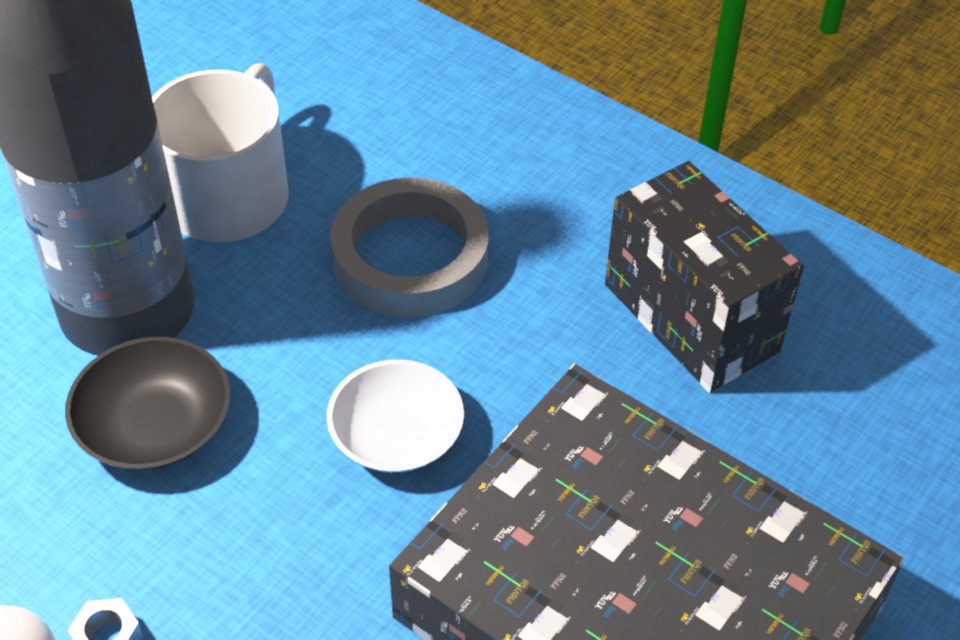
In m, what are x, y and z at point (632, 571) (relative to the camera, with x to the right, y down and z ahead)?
(0.079, 0.131, 0.756)

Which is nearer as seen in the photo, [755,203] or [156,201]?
[156,201]

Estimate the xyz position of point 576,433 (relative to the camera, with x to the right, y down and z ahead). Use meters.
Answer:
(0.054, 0.063, 0.811)

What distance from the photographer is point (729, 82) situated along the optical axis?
5.859 ft

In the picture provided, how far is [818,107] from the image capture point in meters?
2.020

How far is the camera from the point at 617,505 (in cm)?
78.1

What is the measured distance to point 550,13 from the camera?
2.144 meters

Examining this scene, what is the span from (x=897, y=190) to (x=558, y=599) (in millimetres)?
1317

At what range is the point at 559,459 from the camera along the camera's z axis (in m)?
0.800

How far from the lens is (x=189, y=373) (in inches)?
35.23

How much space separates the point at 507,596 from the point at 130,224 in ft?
1.000

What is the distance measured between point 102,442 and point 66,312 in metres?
0.088

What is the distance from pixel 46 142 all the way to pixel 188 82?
8.44 inches

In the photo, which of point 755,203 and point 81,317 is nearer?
point 81,317

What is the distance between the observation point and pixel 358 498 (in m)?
0.851

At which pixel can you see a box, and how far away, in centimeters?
(701,275), 85.3 centimeters

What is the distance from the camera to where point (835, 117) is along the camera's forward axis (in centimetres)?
200.7

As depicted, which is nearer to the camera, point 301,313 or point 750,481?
point 750,481
